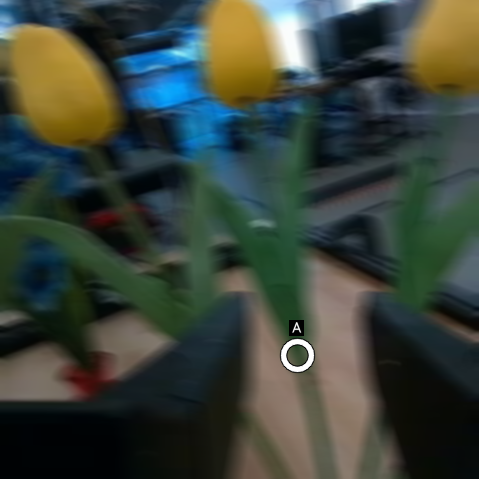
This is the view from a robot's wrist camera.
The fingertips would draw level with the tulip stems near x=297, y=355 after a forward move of 6.1 centimeters.
